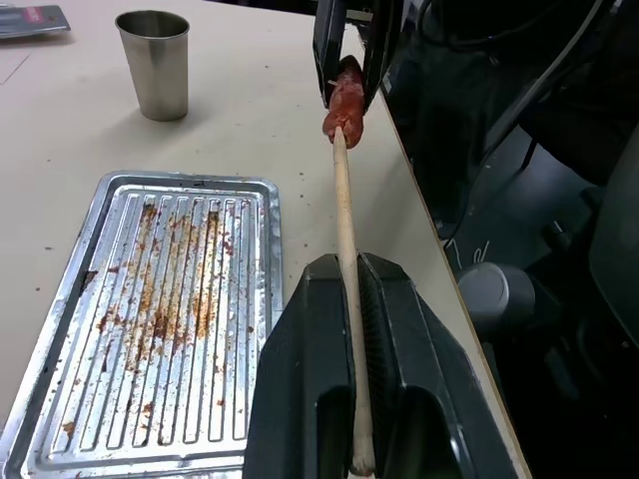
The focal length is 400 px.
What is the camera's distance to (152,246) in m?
0.278

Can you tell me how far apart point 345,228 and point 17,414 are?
203 millimetres

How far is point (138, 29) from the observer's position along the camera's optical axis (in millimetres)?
370

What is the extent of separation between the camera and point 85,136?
14.19 inches

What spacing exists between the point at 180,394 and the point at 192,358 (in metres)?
0.021

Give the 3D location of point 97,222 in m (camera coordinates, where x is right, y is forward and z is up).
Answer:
(-0.160, 0.287, 0.013)

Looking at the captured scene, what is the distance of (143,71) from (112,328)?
24.8cm

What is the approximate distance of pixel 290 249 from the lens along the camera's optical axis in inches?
11.65

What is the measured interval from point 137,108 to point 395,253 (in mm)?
304

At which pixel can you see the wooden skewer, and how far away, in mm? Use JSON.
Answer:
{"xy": [344, 230], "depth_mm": 105}

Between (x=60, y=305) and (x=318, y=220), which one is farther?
(x=318, y=220)

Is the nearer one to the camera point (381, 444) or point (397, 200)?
point (381, 444)

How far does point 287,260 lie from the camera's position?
288mm

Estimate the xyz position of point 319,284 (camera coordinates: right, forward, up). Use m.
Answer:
(0.001, 0.075, -0.009)

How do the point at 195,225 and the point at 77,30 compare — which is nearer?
the point at 195,225

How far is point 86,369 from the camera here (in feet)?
0.708

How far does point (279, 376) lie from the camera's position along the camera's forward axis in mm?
62

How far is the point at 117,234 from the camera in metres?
0.282
